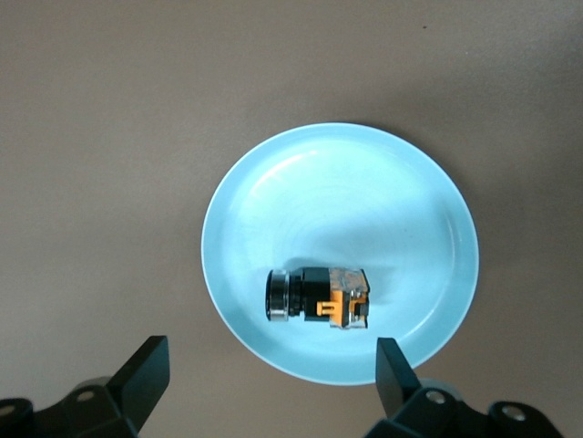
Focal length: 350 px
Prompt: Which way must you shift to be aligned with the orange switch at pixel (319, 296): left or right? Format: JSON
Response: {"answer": "right"}

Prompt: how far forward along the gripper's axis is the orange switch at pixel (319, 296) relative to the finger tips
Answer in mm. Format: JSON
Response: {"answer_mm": 62}

